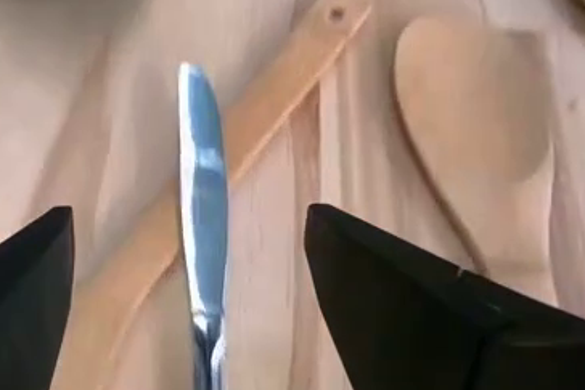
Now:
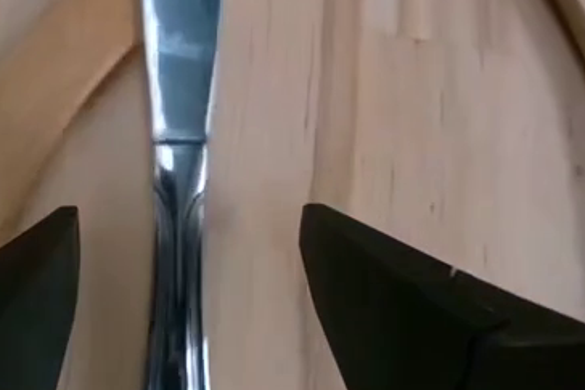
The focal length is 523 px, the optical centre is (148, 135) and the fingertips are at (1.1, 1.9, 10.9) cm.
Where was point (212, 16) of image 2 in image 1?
[224, 228]
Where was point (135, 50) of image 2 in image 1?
[180, 254]
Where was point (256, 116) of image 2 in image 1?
[254, 299]
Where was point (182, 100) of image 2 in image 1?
[208, 283]
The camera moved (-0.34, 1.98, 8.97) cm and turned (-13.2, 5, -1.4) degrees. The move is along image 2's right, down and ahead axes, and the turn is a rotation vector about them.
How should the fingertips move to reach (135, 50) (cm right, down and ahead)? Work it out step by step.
Match in image 1: (180, 254)
Lens distortion: small
Corrected for the turn = (180, 254) rotated by (13.2, -5, 1.4) degrees = (133, 132)
Parallax in y = 132 - 50 = 82 px
Pixels from centre = 132 - 135 = -3 px
Depth = (focal length * move down - pixels from centre * move ahead) / parallax = (523 * 1.98 - (-3) * 8.97) / 82 = (1035.54 - (-26.91)) / 82 = 1062.45 / 82 = 13.0 cm
Right of the camera = (x - centre x) * depth / focal length = (135 - 148) * 13.0 / 523 = -0.3 cm
Down from the camera = (y - centre y) * depth / focal length = (50 - 135) * 13.0 / 523 = -2.1 cm
From the fingertips = (right, down, depth) - fingertips = (-0.3, -2.1, 13.0) - (1.1, 1.9, 10.9) = (-1.4, -4.0, 2.1) cm
Is that point where the fingertips would close? no
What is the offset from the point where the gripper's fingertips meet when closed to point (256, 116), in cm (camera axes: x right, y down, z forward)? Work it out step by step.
Match in image 1: (254, 299)
Lens distortion: small
Corrected for the turn = (254, 299) rotated by (13.2, -5, 1.4) degrees = (201, 174)
Parallax in y = 174 - 116 = 58 px
Pixels from centre = 174 - 135 = 39 px
Depth = (focal length * move down - pixels from centre * move ahead) / parallax = (523 * 1.98 - 39 * 8.97) / 58 = (1035.54 - 349.83) / 58 = 685.71 / 58 = 11.8 cm
Right of the camera = (x - centre x) * depth / focal length = (256 - 148) * 11.8 / 523 = 2.4 cm
Down from the camera = (y - centre y) * depth / focal length = (116 - 135) * 11.8 / 523 = -0.4 cm
From the fingertips = (right, down, depth) - fingertips = (2.4, -0.4, 11.8) - (1.1, 1.9, 10.9) = (1.3, -2.3, 0.9) cm
Is that point where the fingertips would close? no
